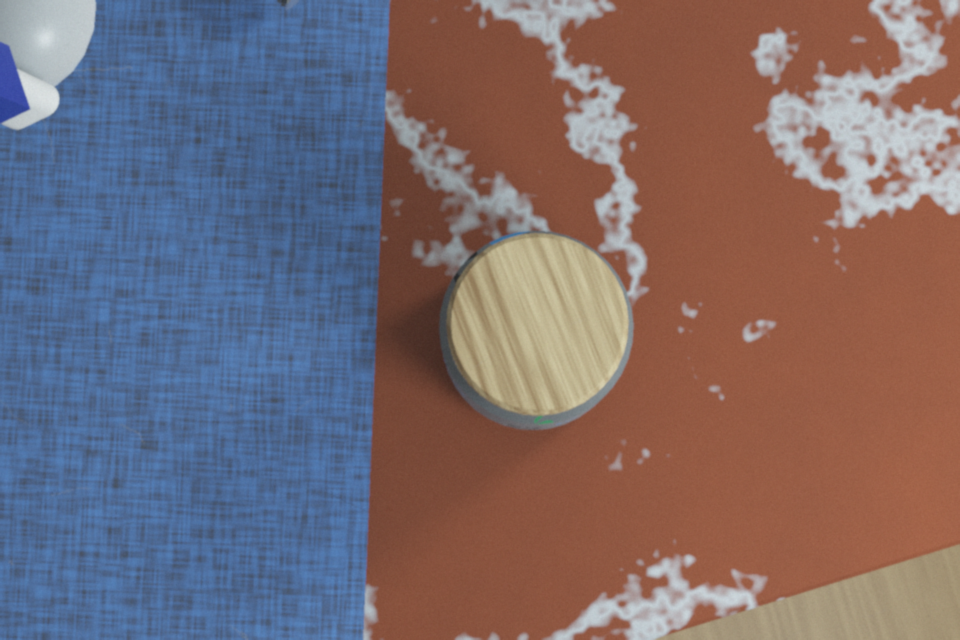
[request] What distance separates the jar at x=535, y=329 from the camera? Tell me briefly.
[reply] About 95.4 cm from the camera.
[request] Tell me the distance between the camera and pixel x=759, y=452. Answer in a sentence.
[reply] It's roughly 104.8 cm from the lens.
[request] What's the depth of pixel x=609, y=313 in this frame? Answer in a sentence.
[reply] I'd say 95.5 cm.
